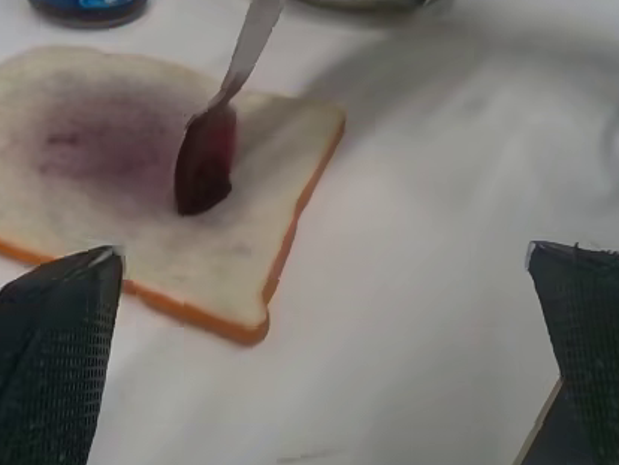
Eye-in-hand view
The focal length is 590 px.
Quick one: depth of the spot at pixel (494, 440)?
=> About 16.5 cm.
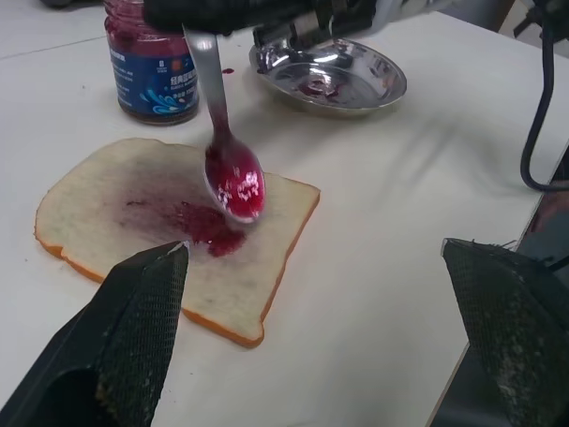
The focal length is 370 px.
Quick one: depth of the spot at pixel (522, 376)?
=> About 6.8 cm.
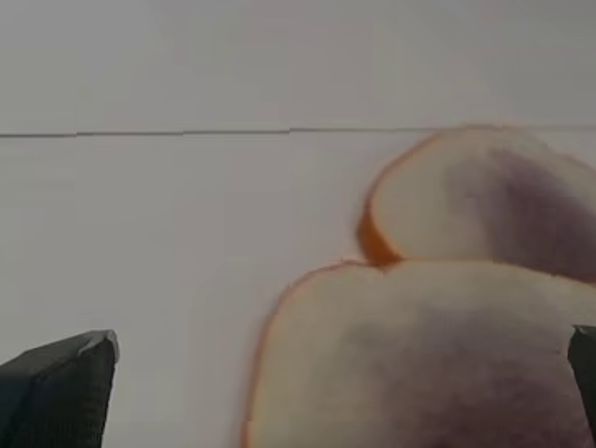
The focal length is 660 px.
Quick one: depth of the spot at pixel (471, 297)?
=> About 20.1 cm.
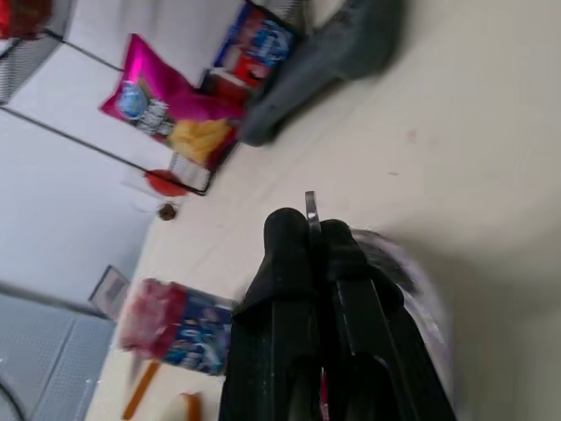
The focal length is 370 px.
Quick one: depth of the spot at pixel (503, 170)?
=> About 14.9 cm.
